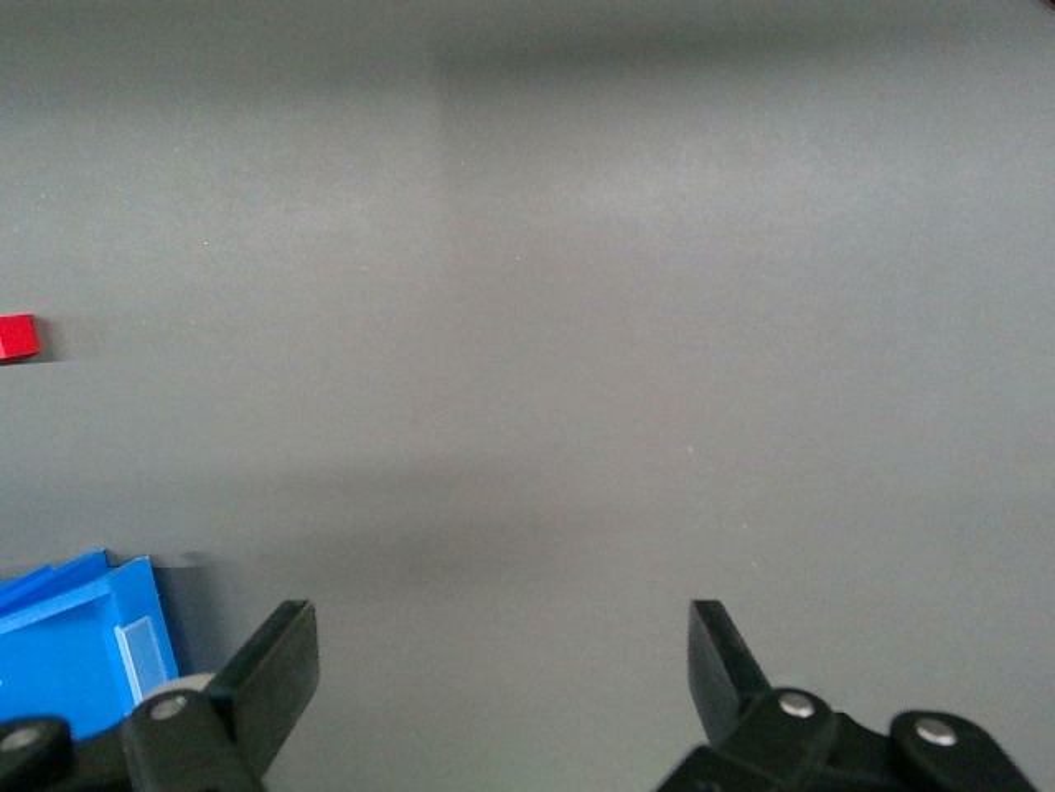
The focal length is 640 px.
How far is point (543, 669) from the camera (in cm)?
60.9
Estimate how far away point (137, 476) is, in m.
0.594
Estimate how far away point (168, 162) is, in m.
0.541
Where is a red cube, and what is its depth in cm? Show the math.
Pixel: (20, 342)
Endpoints: (16, 315), (20, 356)
Span in the image = sqrt((20 - 16)**2 + (356 - 315)**2) = 41 px
True span ~ 3.7 cm
Depth = focal length * true span / span in the image = 640 * 3.7 / 41 = 57.8 cm
